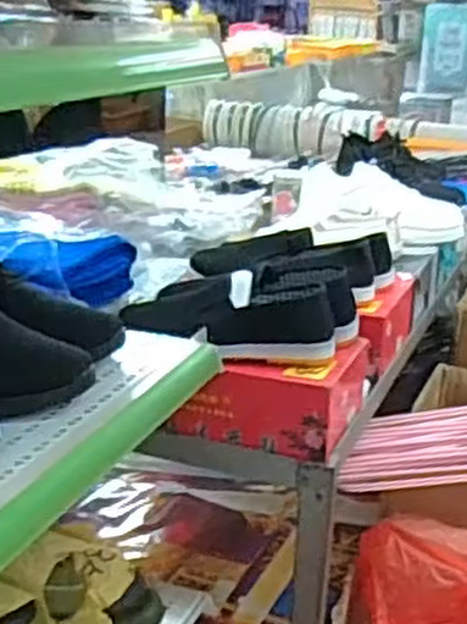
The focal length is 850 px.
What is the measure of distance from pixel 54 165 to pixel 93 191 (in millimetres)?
67

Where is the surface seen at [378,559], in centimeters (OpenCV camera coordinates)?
(19.1, 32.4, 107.4)

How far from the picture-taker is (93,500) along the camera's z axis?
1849 mm

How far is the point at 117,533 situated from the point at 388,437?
837mm

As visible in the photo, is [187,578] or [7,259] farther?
[187,578]

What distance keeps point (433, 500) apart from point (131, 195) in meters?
0.59

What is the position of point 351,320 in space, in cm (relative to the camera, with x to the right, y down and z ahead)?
(13.7, 1.2, 98.6)

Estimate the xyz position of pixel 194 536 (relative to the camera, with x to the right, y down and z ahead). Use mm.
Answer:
(-83, 474, 1755)

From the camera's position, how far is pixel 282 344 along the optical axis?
0.93 meters

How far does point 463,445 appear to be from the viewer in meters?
1.14

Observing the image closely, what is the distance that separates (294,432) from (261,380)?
6.7cm

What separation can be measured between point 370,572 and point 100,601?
0.39 m

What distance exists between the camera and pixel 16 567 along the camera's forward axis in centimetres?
82.3

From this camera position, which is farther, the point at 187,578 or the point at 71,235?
the point at 187,578

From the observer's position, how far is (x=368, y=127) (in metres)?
2.49

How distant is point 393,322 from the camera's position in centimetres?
114.4

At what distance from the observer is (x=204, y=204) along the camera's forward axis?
5.127ft

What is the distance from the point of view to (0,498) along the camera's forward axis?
0.59 m

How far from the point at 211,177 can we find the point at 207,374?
1398 mm

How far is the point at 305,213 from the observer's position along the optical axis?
4.925 feet
